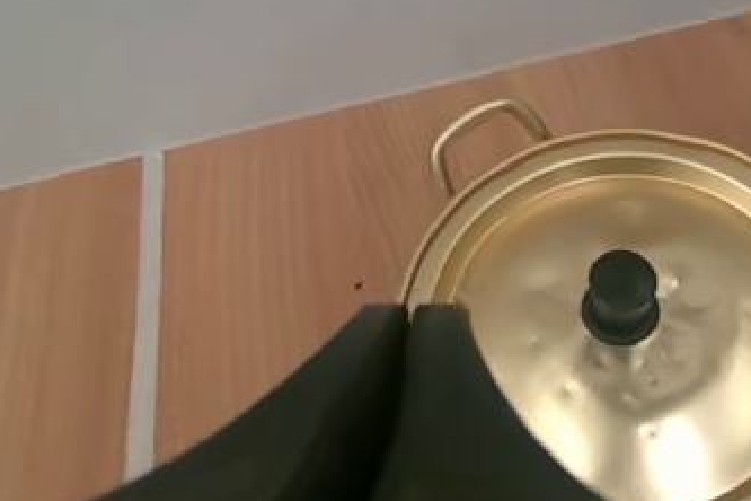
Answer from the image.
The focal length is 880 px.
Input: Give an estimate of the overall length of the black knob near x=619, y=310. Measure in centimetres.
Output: It's 3.4 centimetres long.
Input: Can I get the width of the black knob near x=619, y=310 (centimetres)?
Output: About 2.3 centimetres.
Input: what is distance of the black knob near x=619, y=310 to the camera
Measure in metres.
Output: The black knob near x=619, y=310 sits about 0.292 metres away.
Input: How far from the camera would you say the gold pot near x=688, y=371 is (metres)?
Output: Roughly 0.300 metres.
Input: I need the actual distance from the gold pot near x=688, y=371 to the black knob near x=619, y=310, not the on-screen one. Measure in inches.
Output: Looks like 1.4 inches.
